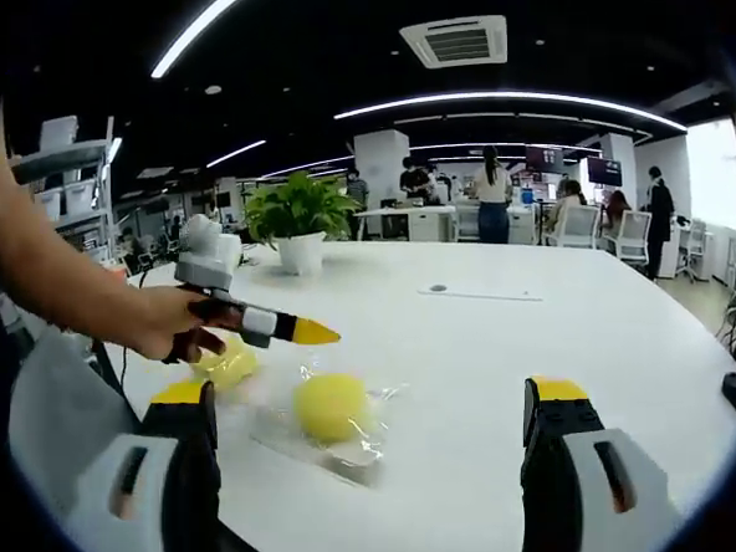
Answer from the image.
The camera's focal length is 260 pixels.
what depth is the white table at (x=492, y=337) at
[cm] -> 37.5 cm.
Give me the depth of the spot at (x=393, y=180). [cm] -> 534.0 cm.
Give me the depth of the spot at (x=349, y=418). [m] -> 0.221 m.
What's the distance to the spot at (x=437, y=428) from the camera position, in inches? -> 9.0 in.
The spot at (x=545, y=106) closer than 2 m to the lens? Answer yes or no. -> No.
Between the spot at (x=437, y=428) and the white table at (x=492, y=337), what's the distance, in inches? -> 8.0 in.
